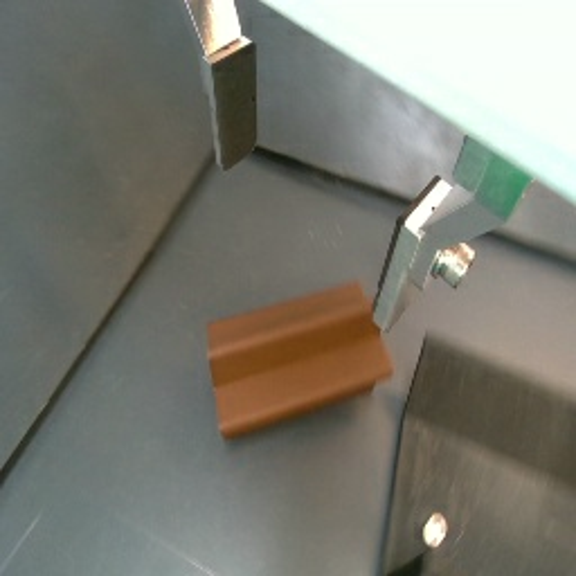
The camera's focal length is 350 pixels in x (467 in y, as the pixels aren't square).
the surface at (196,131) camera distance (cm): 32
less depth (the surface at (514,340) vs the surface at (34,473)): surface at (34,473)
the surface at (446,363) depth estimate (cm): 21
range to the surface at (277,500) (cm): 20
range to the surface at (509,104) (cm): 6
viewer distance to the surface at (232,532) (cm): 19
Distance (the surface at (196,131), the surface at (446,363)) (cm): 25
